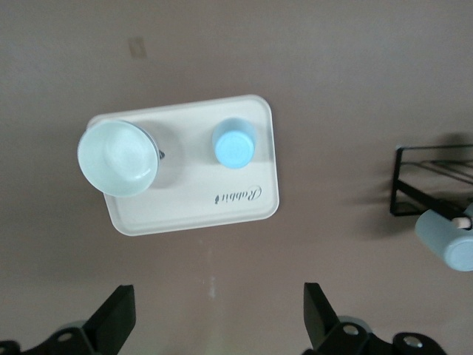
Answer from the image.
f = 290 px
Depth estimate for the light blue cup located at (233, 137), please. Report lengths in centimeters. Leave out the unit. 39.9
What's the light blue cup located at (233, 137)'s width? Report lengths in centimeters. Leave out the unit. 6.0
